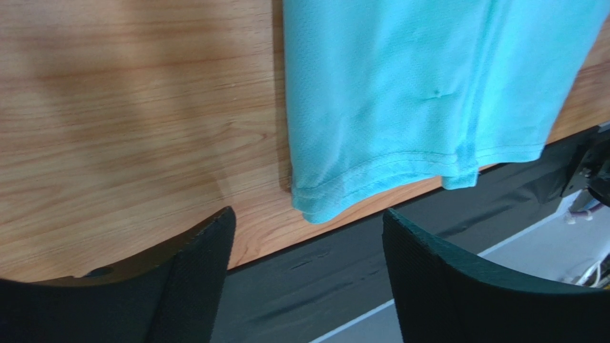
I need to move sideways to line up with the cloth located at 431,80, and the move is 6.4 cm right.
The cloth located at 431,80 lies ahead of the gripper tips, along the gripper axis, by 6.1 cm.
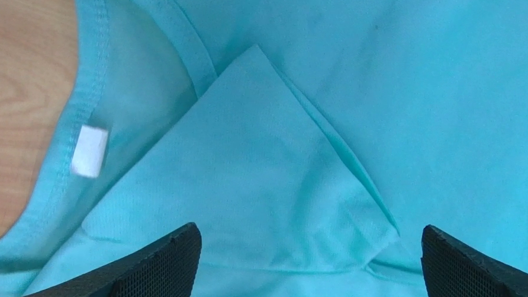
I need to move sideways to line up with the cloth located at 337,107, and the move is 1.6 cm right.
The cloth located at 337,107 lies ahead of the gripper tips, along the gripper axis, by 11.5 cm.
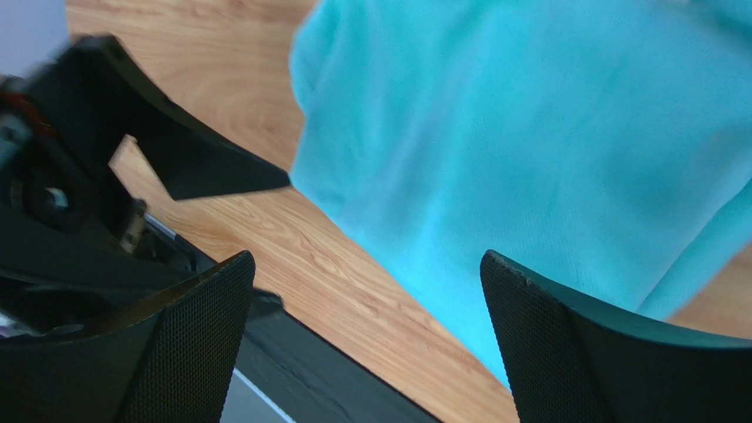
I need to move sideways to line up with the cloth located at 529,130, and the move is 8.7 cm right.
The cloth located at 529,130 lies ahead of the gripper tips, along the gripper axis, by 8.3 cm.
